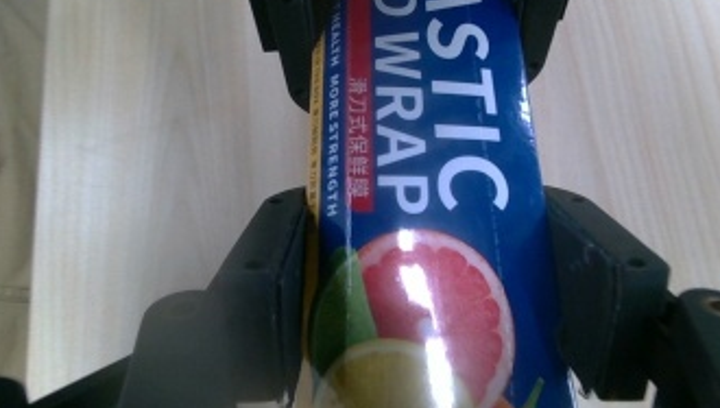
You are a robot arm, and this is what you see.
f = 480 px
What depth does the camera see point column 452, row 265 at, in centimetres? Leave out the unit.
7.7
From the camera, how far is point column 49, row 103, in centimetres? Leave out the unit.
25.4
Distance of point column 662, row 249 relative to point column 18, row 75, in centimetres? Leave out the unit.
40.3
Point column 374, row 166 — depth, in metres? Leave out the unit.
0.081
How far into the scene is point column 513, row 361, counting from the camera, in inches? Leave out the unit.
2.9
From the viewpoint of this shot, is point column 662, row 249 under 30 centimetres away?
Yes
